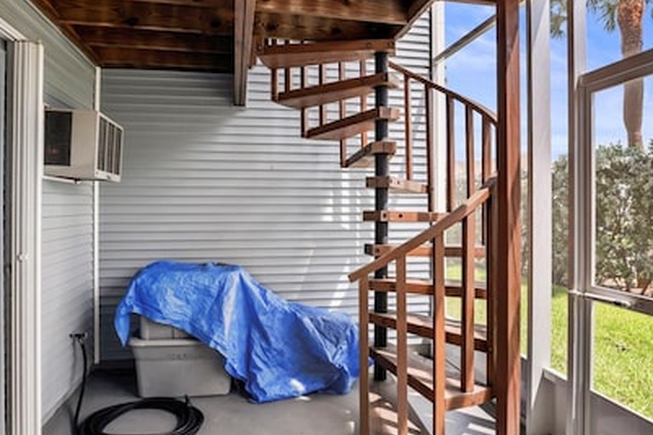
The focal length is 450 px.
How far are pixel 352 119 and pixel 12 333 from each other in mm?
2442

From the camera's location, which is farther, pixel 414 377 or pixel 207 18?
pixel 207 18

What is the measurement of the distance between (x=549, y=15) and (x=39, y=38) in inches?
123

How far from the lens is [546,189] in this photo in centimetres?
280

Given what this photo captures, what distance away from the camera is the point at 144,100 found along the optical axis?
13.4 ft

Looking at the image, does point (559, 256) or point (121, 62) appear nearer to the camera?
point (559, 256)

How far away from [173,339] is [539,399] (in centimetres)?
249

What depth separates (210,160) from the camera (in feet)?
13.5

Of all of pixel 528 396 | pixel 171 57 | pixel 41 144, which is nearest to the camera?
pixel 41 144

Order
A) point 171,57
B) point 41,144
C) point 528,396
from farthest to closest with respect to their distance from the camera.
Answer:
point 171,57 > point 528,396 > point 41,144

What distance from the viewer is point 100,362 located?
392 centimetres

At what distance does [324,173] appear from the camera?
14.1 ft

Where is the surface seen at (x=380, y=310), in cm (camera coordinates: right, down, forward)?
(41, 71, 349)

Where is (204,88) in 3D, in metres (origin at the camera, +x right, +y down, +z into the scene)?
(-1.13, -1.19, 4.15)

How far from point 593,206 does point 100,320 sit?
3.87 m

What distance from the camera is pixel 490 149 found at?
3.09 meters

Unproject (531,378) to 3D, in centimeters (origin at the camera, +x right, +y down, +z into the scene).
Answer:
(126, 100, 282)

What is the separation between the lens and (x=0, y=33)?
7.42 feet

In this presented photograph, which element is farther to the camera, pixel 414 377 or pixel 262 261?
pixel 262 261

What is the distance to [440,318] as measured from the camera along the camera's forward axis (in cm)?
237

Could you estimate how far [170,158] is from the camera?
4.07 metres

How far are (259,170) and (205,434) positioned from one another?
2260mm

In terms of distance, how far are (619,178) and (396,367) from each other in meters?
1.55
